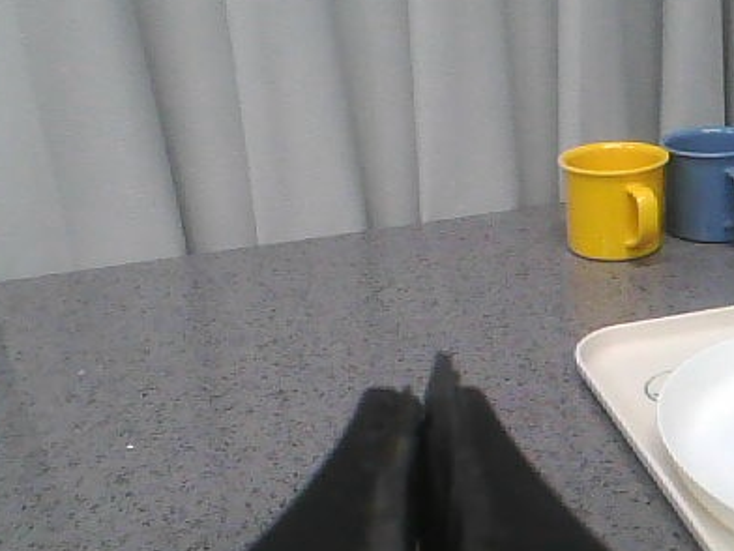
From the camera's point of view, is the spot at pixel (382, 465) or the spot at pixel (330, 422) farther away?
(1) the spot at pixel (382, 465)
(2) the spot at pixel (330, 422)
(2)

i need the depth for the spot at pixel (238, 197)
(1) 76.6 cm
(2) 162.8 cm
(1)

whether the spot at pixel (478, 319) is farther from the viewer than the spot at pixel (70, 126)
(1) No
(2) Yes
(1)

